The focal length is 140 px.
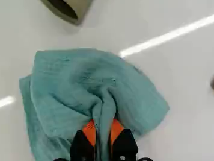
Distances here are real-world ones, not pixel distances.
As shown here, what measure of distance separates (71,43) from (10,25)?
0.11 m

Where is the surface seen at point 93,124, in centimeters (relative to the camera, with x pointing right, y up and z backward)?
(-1.3, -4.3, -13.9)

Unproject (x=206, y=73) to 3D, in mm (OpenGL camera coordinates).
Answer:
(158, 11, -237)

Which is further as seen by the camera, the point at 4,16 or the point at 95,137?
the point at 4,16

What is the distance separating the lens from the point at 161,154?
0.20 m

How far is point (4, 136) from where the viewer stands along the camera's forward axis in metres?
0.20

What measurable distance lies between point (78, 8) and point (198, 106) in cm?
23.4

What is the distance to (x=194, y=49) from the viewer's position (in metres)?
0.25

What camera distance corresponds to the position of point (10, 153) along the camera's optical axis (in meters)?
0.19

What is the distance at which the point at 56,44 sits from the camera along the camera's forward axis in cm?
24.5

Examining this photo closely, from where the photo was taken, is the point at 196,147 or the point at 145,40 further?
the point at 145,40

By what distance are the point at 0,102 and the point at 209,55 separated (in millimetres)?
342

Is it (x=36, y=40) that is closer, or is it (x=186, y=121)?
(x=186, y=121)

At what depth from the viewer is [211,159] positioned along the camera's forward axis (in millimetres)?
199

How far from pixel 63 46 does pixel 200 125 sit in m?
0.25

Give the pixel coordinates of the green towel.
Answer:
(74, 85)

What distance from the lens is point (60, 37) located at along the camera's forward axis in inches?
9.78

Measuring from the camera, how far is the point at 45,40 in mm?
246
